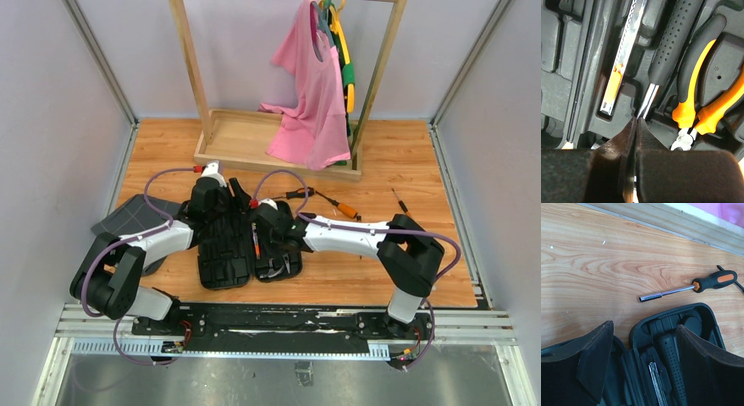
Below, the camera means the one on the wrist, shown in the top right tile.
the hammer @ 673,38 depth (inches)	4.8
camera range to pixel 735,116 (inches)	5.2
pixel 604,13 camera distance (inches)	4.6
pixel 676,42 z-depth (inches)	4.8
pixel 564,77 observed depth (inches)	5.9
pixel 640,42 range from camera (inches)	5.2
